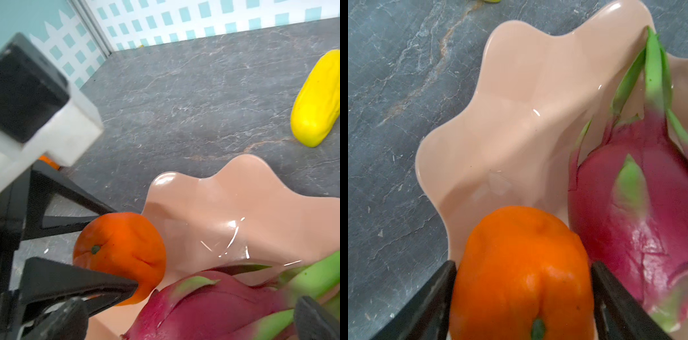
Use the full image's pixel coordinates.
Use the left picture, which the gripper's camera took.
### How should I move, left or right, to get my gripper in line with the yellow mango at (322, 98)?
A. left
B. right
B. right

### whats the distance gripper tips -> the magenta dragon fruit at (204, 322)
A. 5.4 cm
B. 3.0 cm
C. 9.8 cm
A. 5.4 cm

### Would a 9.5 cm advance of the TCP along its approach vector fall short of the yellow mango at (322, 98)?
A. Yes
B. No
A. Yes

